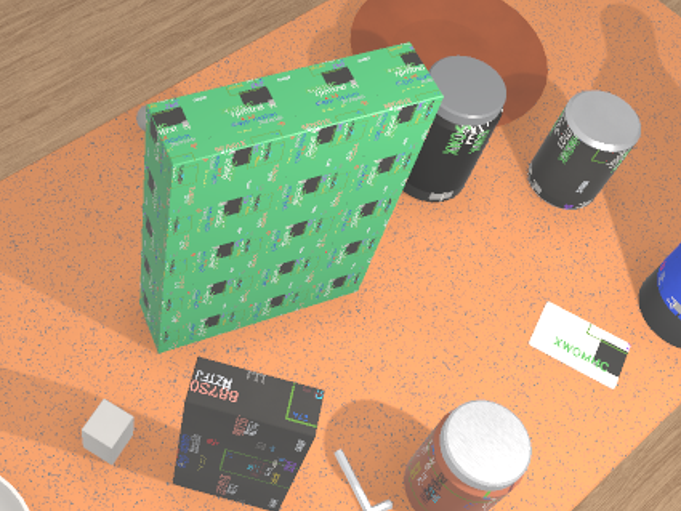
distance camera to the card at pixel (580, 345):
0.942 metres
the point at (279, 177) vs the point at (592, 172) farther:
the point at (592, 172)
the point at (269, 428) → the jar at pixel (467, 463) length:
0.167 metres
shallower of the point at (524, 60) and the jar at pixel (467, 463):
the jar at pixel (467, 463)
extra depth of the point at (399, 26) over the point at (266, 391):
0.450 metres
